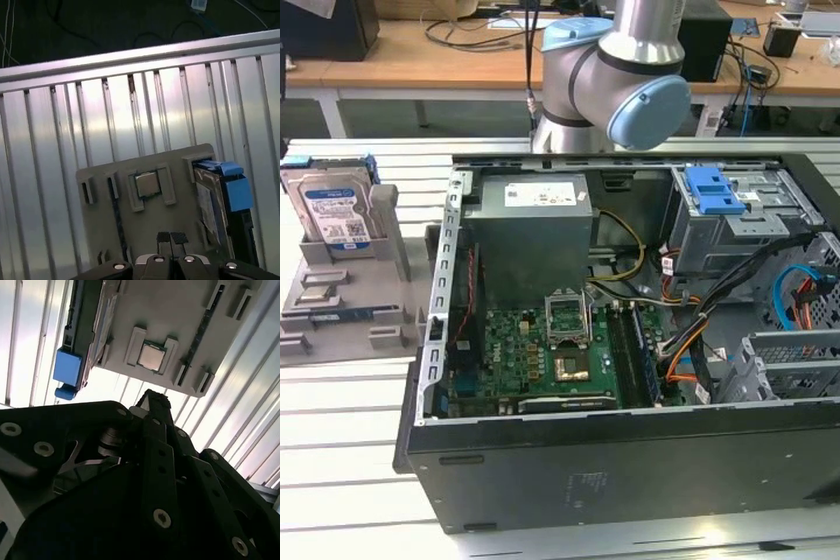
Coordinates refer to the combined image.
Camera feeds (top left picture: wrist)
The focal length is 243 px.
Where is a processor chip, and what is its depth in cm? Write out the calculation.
Location: (146, 184)
Endpoints: (145, 173), (150, 196)
Size in pixels = sqrt((150 - 145)^2 + (196 - 173)^2) = 24 px
True size ≈ 3.4 cm
Depth = focal length * true size / size in pixels = 243 * 3.4 / 24 = 34.4 cm
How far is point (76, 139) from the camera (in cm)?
36.6
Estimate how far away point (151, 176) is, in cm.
35.1
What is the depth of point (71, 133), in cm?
36.7
